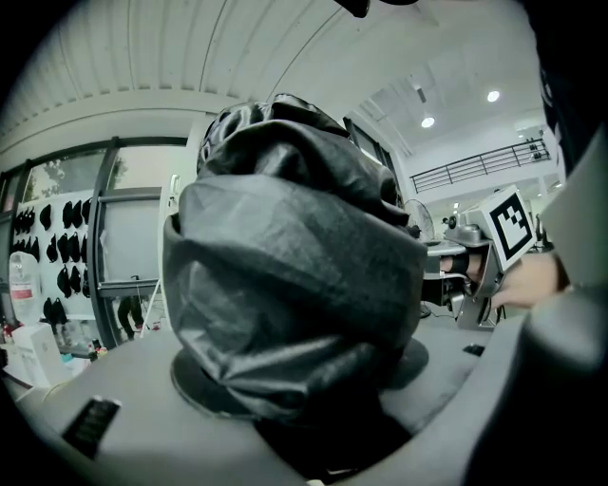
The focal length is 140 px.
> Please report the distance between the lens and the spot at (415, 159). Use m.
4.38 meters
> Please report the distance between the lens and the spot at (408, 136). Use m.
3.83 meters
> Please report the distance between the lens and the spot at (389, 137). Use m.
4.07 meters
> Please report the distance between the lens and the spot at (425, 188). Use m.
4.33 meters
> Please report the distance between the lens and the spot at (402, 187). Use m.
4.57 meters
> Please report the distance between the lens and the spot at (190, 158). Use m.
0.58 meters
